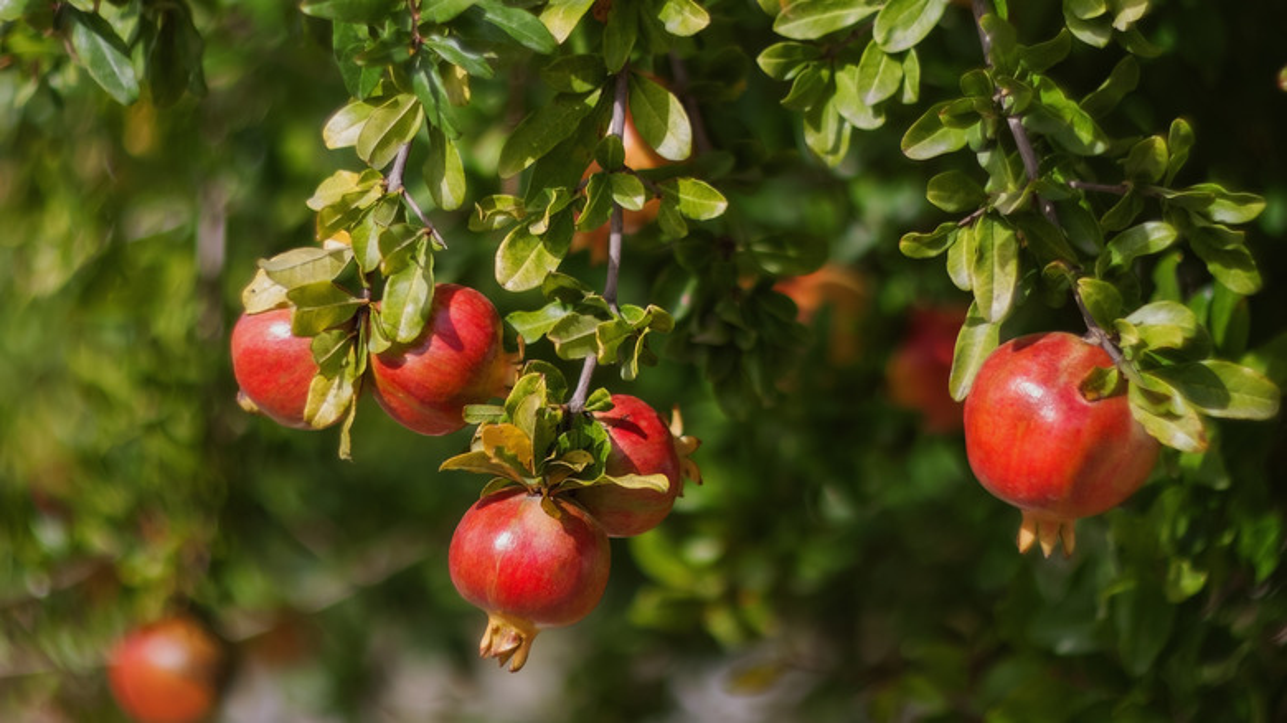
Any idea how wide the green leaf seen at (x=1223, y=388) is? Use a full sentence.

The green leaf seen at (x=1223, y=388) is approximately 0.023 m in width.

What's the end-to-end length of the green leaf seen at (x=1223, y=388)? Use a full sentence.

Taking its longest dimension, the green leaf seen at (x=1223, y=388) measures about 0.054 m.

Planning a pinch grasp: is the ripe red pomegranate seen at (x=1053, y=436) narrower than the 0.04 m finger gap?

No.

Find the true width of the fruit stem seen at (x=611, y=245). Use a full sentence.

The real width of the fruit stem seen at (x=611, y=245) is roughly 0.004 m.

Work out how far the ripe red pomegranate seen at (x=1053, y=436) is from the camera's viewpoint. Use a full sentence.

From where the picture was taken, the ripe red pomegranate seen at (x=1053, y=436) is about 0.846 m away.

